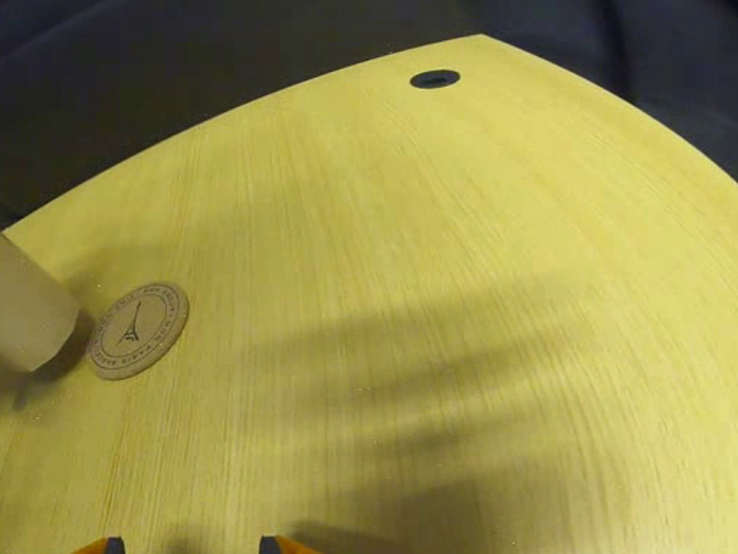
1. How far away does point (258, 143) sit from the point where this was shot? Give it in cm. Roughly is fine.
45 cm
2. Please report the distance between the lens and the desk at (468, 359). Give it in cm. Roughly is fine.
21 cm
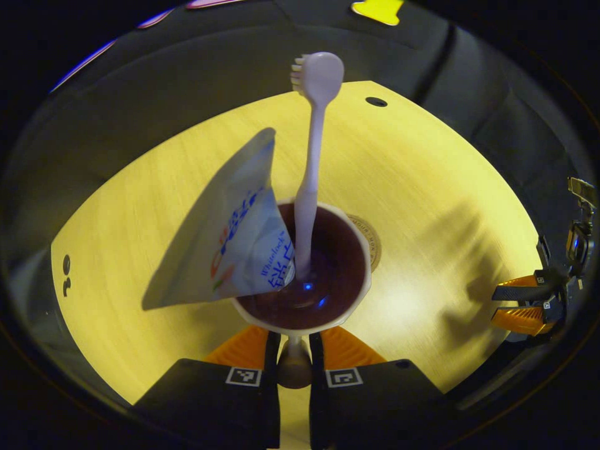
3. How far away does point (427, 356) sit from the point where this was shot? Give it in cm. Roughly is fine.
17 cm
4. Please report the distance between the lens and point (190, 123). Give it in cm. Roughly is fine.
31 cm
